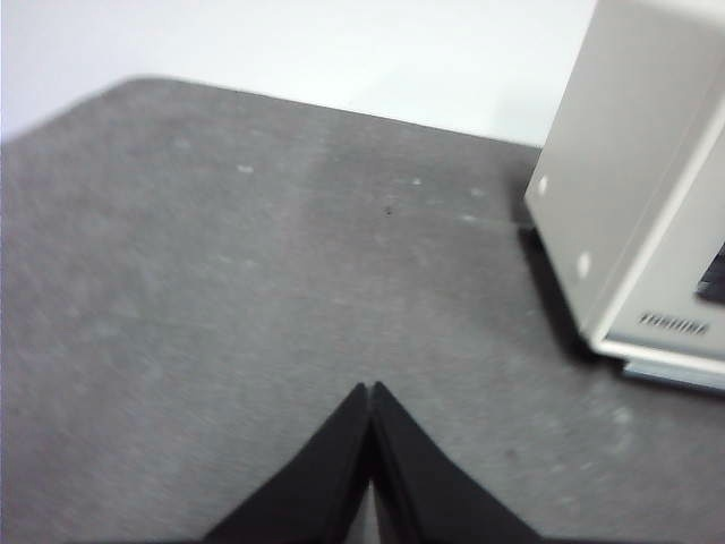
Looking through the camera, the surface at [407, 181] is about 55.3 centimetres away.
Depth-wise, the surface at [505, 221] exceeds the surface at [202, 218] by 9.9 centimetres.
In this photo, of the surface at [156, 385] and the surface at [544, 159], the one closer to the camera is the surface at [156, 385].
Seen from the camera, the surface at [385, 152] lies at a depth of 61.4 centimetres.
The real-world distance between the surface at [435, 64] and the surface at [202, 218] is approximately 41.9 centimetres.
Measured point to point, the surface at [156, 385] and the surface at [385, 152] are 42.2 centimetres apart.
